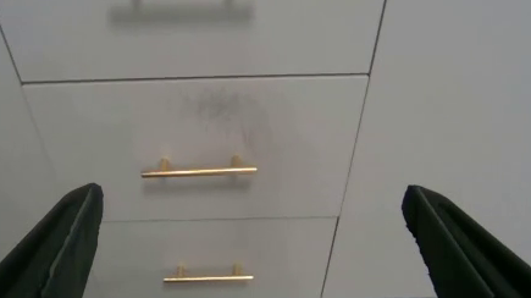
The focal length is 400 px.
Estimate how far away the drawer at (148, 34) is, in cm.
42.8
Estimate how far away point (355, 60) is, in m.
0.454
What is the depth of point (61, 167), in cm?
54.2
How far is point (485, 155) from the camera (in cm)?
56.0
